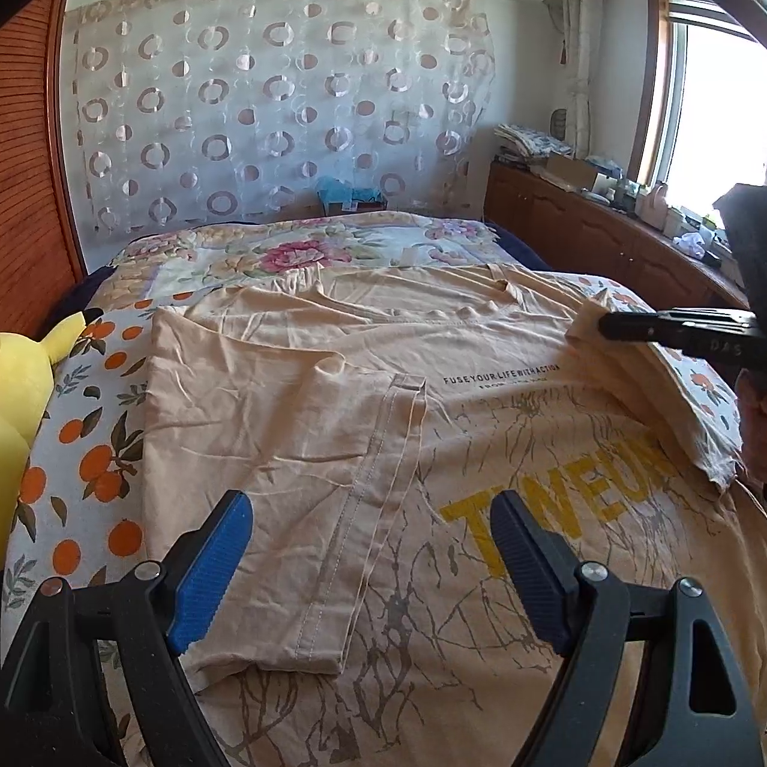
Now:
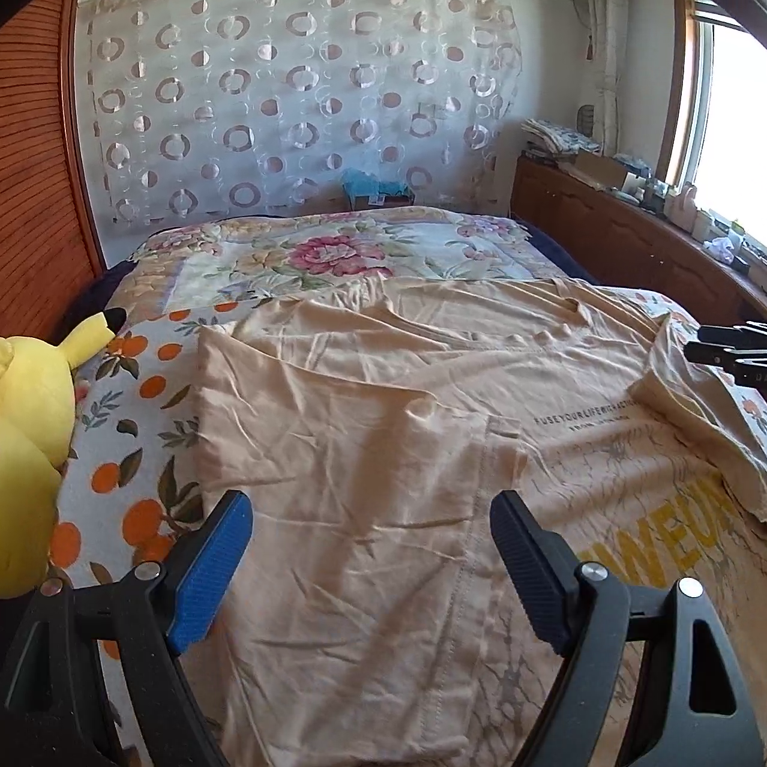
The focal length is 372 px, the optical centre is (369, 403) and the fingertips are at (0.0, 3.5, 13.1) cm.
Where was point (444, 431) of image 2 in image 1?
[347, 383]
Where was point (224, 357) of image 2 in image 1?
[173, 332]
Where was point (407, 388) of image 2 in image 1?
[320, 350]
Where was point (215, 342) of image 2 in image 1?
[166, 320]
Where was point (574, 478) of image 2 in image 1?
[478, 428]
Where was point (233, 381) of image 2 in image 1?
[179, 351]
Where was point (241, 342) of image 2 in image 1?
[189, 320]
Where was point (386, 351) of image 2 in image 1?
[312, 326]
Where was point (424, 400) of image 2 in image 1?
[331, 359]
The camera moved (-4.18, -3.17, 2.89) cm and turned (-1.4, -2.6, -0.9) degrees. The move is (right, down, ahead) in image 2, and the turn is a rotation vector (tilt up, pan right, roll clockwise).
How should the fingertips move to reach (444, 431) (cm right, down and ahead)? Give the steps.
Same point in image 1: (347, 383)
Lens distortion: small
Without the rotation = (347, 383) rotated by (1.4, 2.6, 0.9) degrees = (364, 374)
Shift in x = 364 − 444 = -80 px
Pixels from centre = 364 − 369 = -5 px
Depth = (focal length × move right − pixels from centre × move ahead) / shift = (372 × (-4.18) − (-5) × 2.89) / (-80) = (-1554.96 − (-14.45)) / (-80) = -1540.51 / (-80) = 19.3 cm
Right of the camera = (x − centre x) × depth / focal length = (444 − 369) × 19.3 / 372 = 3.9 cm
Down from the camera = (y − centre y) × depth / focal length = (431 − 403) × 19.3 / 372 = 1.5 cm
From the fingertips = (right, down, depth) − fingertips = (3.9, 1.5, 19.3) − (0.0, 3.5, 13.1) = (3.9, -2.0, 6.2) cm
Is that point where the fingertips would close? no
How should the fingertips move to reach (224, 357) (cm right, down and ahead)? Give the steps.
Same point in image 1: (173, 332)
Lens distortion: too large to triangulate
Depth ≈ 21.5 cm
Right of the camera ≈ -8.9 cm
Down from the camera ≈ -2.8 cm
From the fingertips = (right, down, depth) − fingertips = (-8.9, -2.8, 21.5) − (0.0, 3.5, 13.1) = (-8.9, -6.3, 8.4) cm
Is that point where the fingertips would close? no
